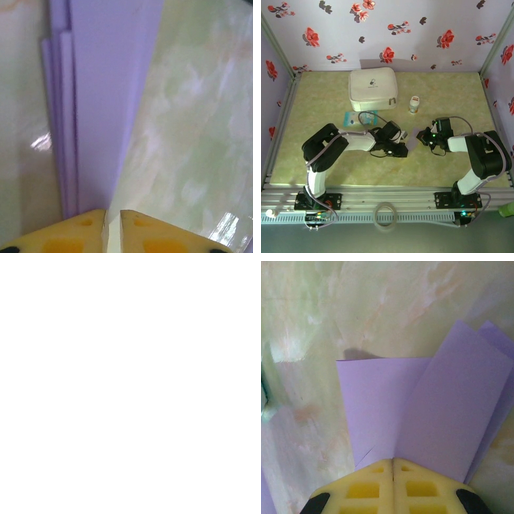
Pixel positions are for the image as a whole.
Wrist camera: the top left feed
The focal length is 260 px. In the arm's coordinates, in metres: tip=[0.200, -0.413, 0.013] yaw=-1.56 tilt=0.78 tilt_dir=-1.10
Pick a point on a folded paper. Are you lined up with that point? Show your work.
Folded paper: pixel (103, 67)
Spot straight below the gripper: (109, 204)
Gap right in the picture ≈ -0.008 m
Gap up in the picture ≈ 0.049 m
Picture right, in the arm's axes = (cos(yaw), sin(yaw)) = (cos(-1.56), sin(-1.56)) = (0.011, -1.000)
Picture up, in the arm's axes = (-sin(yaw), cos(yaw)) = (1.000, 0.011)
Move = gap right × picture right + gap up × picture up = -0.008 × (0.011, -1.000) + 0.049 × (1.000, 0.011) = (0.049, 0.009) m
Target = tip + move = (0.200, -0.413) + (0.049, 0.009) = (0.249, -0.404) m
Length of the move = √(0.049² + 0.009²) = 0.050 m
Lined up (within 0.02 m)? 0.050 ≥ 0.02, so no
